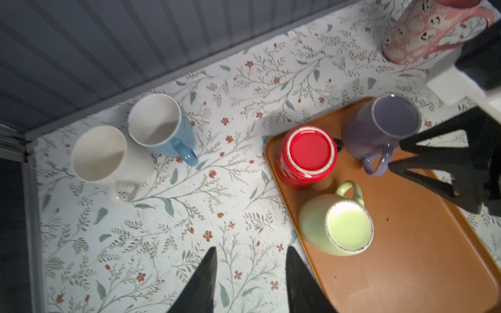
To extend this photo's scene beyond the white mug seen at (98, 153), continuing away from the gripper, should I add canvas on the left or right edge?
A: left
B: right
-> A
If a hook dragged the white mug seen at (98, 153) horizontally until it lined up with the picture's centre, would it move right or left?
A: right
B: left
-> A
